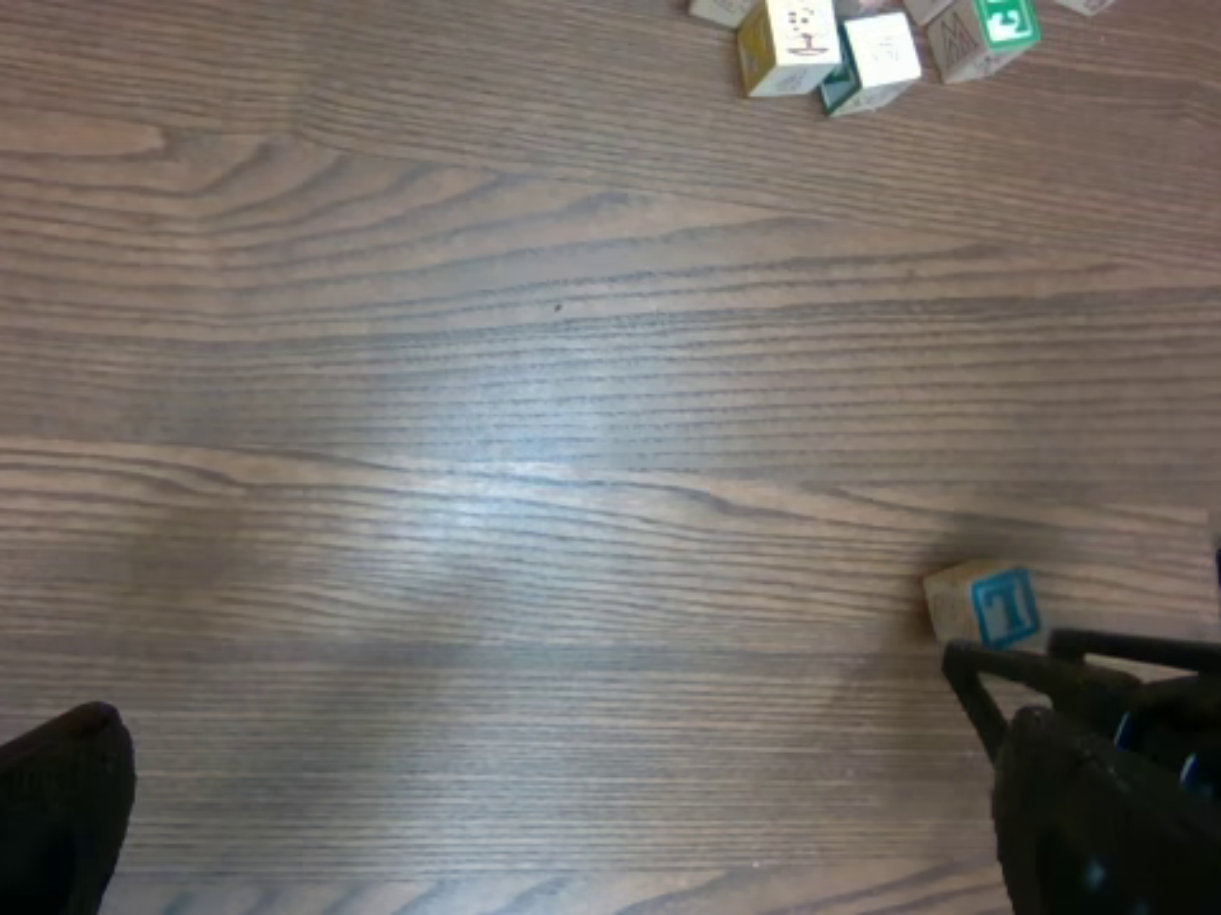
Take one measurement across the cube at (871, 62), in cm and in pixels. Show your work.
True span ≈ 3.5 cm
Edge pixels: (836, 70), (915, 54)
Span in the image = √((915 - 836)² + (70 - 54)²) = 81 px
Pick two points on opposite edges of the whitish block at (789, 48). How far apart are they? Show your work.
True span ≈ 4.1 cm
Edge pixels: (741, 48), (838, 48)
Span in the image = 838 - 741 = 97 px
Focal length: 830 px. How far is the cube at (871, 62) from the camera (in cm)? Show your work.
Depth = focal length × true span / span in the image = 830 × 3.5 / 81 = 35.9 cm
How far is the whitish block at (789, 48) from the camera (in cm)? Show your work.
Depth = focal length × true span / span in the image = 830 × 4.1 / 97 = 35.1 cm
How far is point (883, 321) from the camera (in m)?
0.376
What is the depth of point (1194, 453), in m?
0.408
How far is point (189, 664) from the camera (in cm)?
30.4
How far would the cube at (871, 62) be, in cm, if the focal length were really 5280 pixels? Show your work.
Depth = focal length × true span / span in the image = 5280 × 3.5 / 81 = 228.1 cm
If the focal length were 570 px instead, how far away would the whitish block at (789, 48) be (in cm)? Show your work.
Depth = focal length × true span / span in the image = 570 × 4.1 / 97 = 24.1 cm
